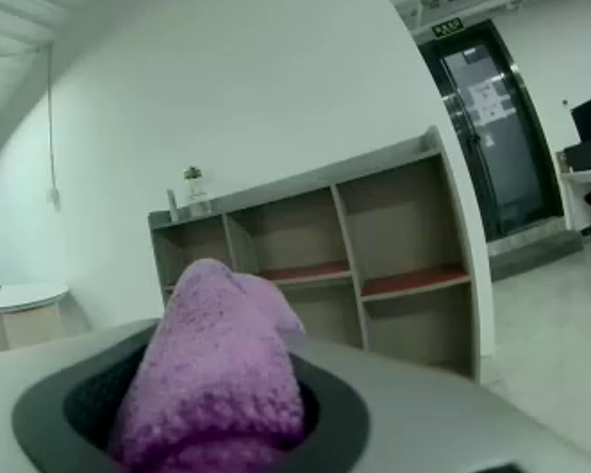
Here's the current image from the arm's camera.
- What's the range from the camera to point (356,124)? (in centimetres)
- 75.6 centimetres.
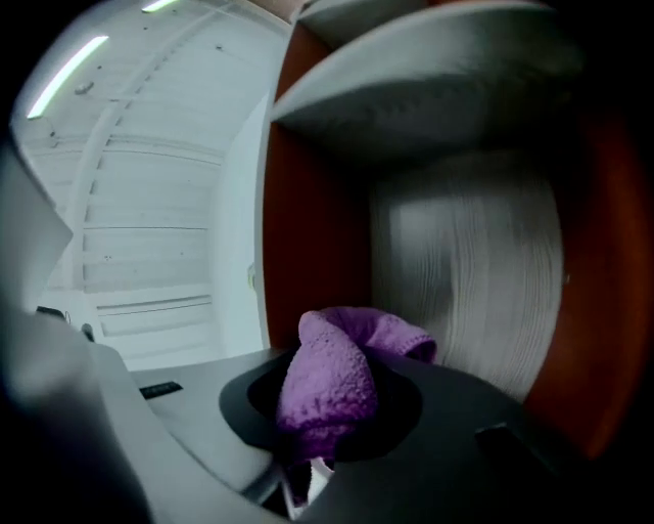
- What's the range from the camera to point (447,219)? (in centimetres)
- 12.8 centimetres.
